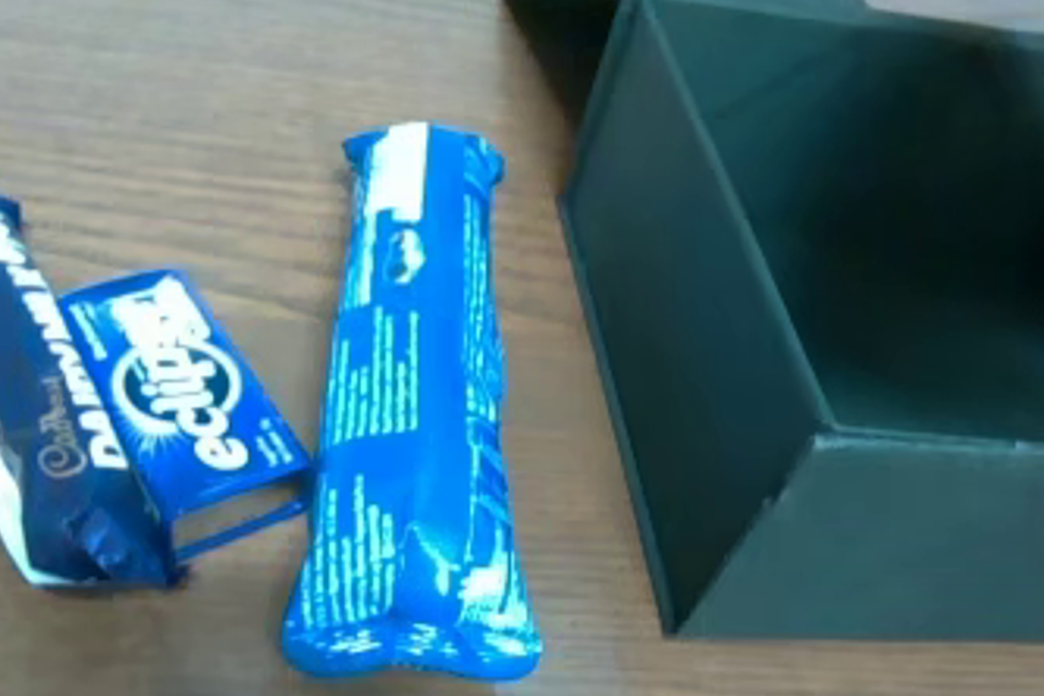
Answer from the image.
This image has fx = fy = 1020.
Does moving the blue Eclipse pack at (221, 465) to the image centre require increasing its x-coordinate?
yes
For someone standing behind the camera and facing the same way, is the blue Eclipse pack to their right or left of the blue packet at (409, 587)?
left
